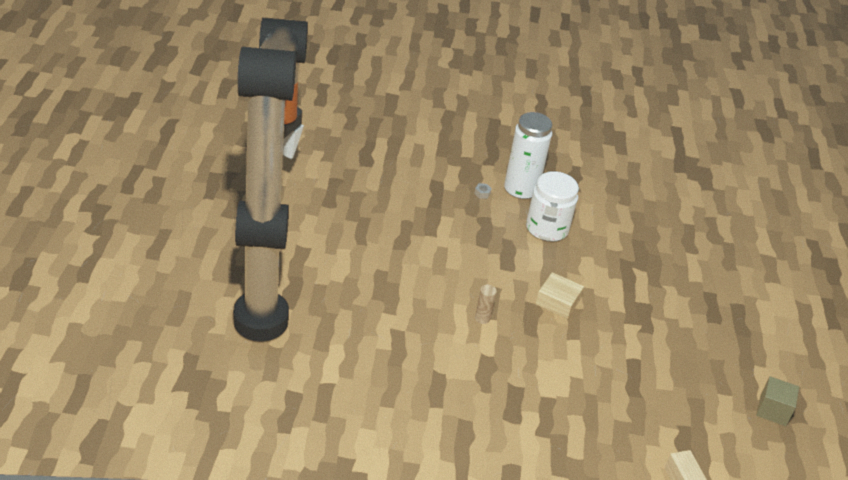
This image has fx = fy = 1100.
Going straight from the block located at (559, 295) to point (553, 294) covers 0.01 meters.
The depth at point (9, 347) is 1.58 meters.
In this image, the depth of the block located at (559, 295) is roughly 1.74 meters.
Seen from the camera, the cylinder located at (485, 304) lies at a depth of 1.69 meters.
Going straight from the cube located at (777, 401) to the jar located at (552, 206) covers 0.48 meters.
Along the camera's viewing axis, the jar located at (552, 206) is 1.82 meters out.
